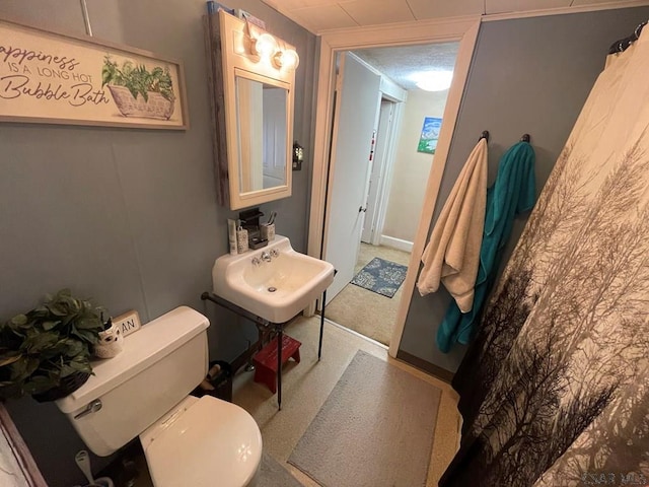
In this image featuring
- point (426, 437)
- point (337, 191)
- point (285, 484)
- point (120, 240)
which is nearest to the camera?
point (120, 240)

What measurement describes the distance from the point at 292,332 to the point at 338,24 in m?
2.13

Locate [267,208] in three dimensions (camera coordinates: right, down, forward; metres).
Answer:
(-0.37, -0.22, 1.67)

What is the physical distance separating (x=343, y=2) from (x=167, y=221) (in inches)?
50.0

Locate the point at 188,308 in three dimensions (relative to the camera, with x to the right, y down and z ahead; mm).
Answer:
(-654, 314, 1257)

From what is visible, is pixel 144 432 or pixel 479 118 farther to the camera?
pixel 479 118

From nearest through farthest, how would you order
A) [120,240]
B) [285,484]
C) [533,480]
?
[533,480]
[120,240]
[285,484]

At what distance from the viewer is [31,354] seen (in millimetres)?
711

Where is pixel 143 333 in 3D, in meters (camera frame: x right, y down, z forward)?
(-0.75, 0.37, 1.09)

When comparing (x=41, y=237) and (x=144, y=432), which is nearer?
(x=41, y=237)

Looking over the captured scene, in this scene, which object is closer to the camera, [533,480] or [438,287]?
[533,480]

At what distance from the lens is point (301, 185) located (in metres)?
1.90

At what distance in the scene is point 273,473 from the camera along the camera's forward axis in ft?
4.26

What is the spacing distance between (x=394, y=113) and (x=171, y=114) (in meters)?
2.99

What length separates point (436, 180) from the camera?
1510mm

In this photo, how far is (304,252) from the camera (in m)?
2.18

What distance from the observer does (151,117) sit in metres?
0.97

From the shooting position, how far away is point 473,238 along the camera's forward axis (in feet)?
4.59

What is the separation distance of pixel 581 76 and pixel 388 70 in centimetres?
165

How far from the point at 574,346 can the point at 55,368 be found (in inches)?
57.5

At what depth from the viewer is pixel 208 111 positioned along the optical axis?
1.17 m

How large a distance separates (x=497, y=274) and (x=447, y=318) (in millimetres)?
388

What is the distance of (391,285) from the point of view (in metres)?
3.04
